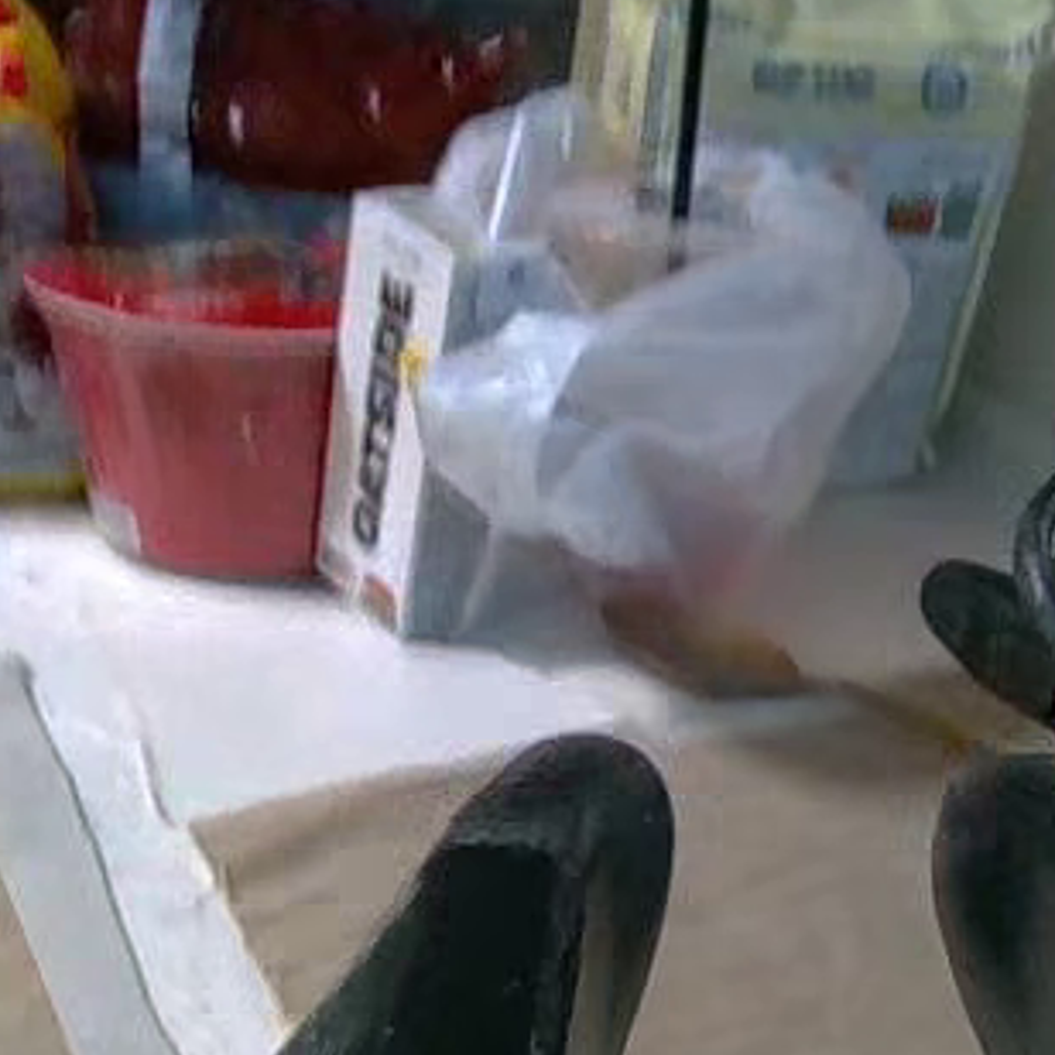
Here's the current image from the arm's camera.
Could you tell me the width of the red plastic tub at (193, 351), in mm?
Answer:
around 81 millimeters
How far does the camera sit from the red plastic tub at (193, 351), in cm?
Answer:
around 40.1 centimeters
